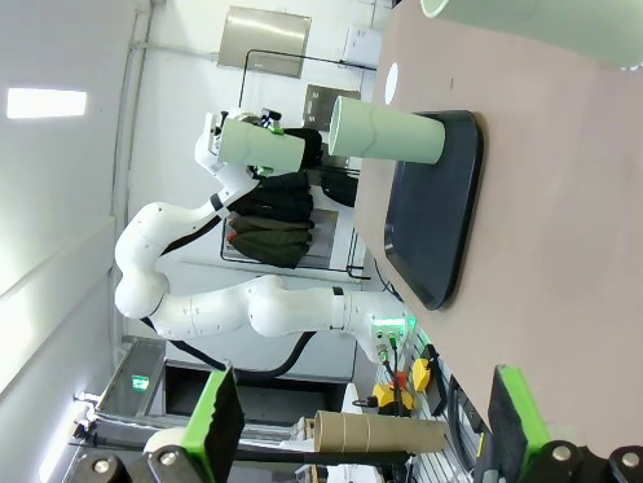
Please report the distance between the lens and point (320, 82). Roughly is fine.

Around 426 cm

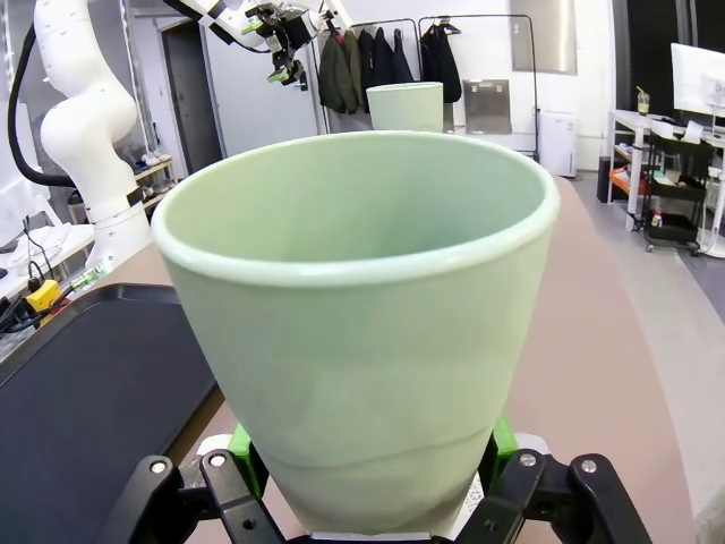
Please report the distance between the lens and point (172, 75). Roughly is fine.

Around 417 cm

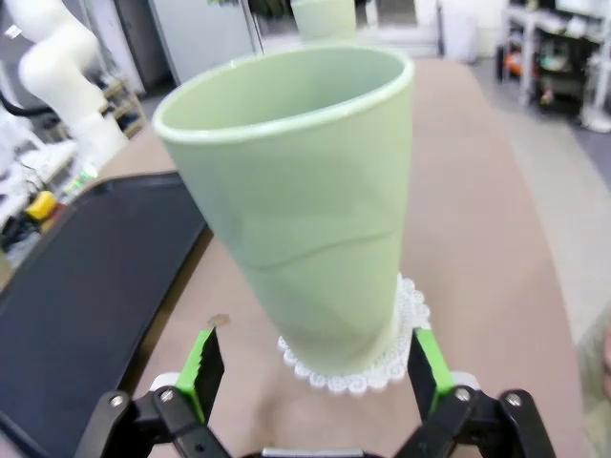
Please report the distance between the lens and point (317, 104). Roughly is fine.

Around 14 cm

